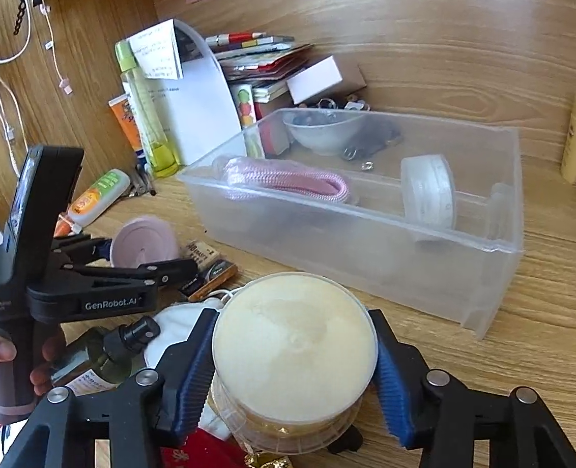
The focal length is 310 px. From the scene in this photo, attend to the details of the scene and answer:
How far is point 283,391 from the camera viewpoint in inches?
3.28

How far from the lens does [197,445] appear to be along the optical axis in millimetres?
111

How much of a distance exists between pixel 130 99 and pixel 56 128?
0.131 m

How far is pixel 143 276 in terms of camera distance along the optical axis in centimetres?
19.5

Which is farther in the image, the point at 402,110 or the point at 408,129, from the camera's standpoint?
the point at 402,110

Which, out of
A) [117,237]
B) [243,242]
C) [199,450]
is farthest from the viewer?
[243,242]

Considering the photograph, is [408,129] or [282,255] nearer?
[282,255]

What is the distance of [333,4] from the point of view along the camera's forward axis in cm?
32.4

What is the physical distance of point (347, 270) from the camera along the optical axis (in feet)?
0.694

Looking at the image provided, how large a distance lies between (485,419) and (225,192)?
212mm

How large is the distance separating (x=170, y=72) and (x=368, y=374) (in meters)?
0.350

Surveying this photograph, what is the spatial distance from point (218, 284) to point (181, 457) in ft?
0.489

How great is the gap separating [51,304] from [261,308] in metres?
0.122

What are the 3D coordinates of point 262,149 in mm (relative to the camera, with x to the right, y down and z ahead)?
(-28, -94, 341)

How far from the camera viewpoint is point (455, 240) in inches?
5.44

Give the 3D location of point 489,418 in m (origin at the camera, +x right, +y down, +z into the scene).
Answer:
(0.053, 0.048, 0.059)

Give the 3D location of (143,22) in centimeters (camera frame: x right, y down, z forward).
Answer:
(-25.8, -38.0, 42.5)

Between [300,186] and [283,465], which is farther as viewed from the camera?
[300,186]

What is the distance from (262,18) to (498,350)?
0.479 metres

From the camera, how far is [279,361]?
0.297 feet

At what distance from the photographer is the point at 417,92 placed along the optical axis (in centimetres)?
34.8

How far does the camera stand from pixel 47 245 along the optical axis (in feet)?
0.461

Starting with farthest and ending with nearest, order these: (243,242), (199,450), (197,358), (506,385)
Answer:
(243,242) → (506,385) → (199,450) → (197,358)
